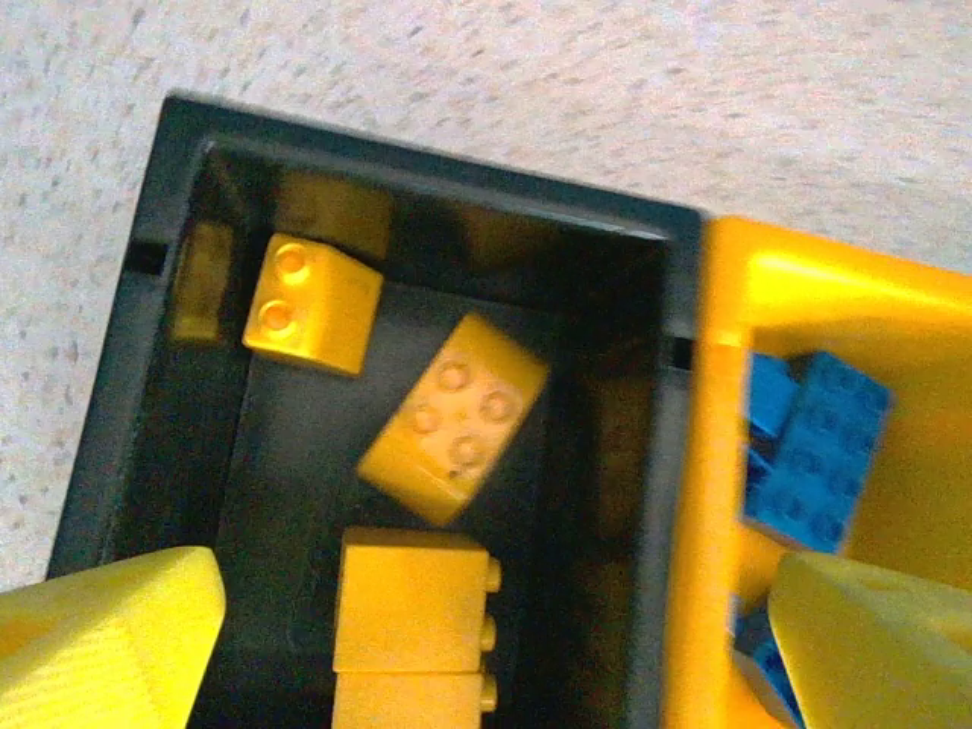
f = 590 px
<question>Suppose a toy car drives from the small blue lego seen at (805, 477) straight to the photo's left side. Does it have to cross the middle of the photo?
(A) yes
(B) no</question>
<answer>A</answer>
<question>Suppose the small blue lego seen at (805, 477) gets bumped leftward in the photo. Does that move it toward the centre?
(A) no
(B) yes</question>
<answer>B</answer>
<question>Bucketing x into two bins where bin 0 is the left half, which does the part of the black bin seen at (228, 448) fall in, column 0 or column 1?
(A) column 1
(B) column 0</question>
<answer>B</answer>
